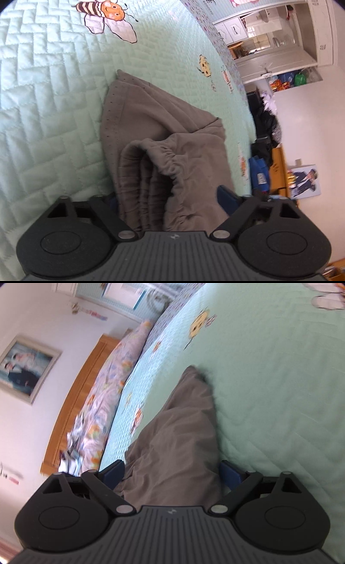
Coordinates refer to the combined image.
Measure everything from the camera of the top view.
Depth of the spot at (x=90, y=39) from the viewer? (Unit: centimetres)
11.4 centimetres
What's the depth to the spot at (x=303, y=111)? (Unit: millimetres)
1802 millimetres
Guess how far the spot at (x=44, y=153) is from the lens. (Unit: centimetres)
7.5 centimetres
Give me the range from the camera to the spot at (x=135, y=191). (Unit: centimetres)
11.9 centimetres
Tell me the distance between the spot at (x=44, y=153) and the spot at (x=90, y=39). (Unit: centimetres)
11.6 centimetres
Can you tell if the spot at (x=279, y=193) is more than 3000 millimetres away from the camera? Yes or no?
no
